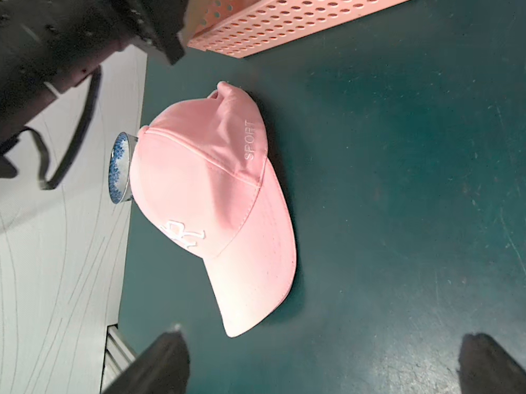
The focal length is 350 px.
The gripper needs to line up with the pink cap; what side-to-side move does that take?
Maybe 4.4 inches left.
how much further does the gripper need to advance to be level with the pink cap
9.3 inches or so.
